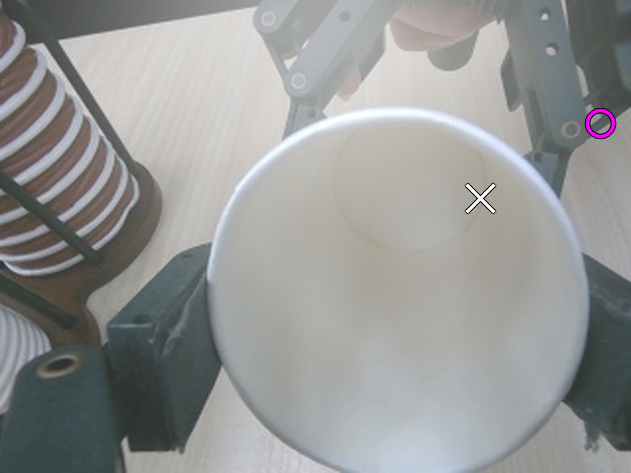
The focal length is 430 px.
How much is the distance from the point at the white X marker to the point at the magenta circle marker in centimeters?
4.7

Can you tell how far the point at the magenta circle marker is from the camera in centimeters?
11.8

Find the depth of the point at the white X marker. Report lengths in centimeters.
10.8

